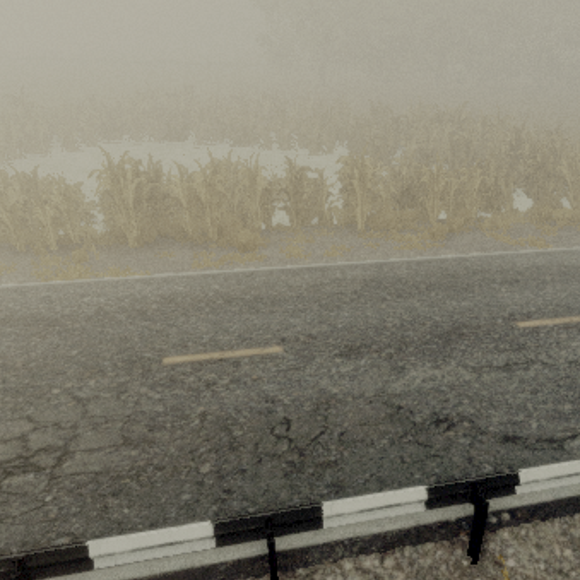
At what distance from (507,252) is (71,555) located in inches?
430

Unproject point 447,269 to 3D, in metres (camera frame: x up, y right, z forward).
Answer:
(0.41, 3.43, 11.55)

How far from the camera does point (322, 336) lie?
9.01 meters

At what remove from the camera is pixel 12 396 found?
7.92 metres

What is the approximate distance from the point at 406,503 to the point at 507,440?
2257 mm

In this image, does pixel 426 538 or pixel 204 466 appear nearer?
pixel 426 538

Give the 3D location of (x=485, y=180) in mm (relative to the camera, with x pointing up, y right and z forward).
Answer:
(3291, 6009, 16455)

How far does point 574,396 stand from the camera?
23.5 ft

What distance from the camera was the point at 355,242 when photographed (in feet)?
45.4

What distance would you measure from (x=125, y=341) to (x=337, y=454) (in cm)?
426

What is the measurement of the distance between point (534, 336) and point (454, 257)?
392 centimetres

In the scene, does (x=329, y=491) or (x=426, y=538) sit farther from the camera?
(x=329, y=491)

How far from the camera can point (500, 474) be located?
4.97m

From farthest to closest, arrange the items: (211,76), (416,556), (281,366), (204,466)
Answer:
1. (211,76)
2. (281,366)
3. (204,466)
4. (416,556)

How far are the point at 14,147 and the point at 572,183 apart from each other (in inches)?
791

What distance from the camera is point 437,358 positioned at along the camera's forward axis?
8.21m

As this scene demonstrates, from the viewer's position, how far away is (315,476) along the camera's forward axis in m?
6.18

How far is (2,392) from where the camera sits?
801cm

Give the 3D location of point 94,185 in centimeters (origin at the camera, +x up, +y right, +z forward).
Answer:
(362, -688, 2209)

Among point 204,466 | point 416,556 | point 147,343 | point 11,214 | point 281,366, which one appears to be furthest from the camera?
point 11,214

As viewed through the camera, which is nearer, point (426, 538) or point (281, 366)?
point (426, 538)

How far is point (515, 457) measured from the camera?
6.21 m
